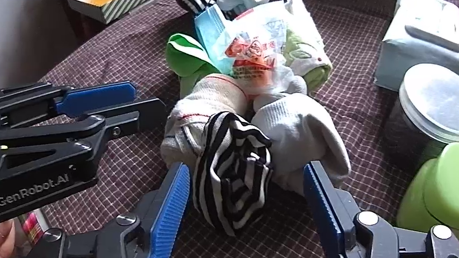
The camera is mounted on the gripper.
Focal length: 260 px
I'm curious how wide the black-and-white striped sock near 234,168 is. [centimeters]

4.6 cm

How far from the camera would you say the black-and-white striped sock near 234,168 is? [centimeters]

15.5 cm

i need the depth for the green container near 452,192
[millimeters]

102 mm

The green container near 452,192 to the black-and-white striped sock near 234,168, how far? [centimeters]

13.0 cm

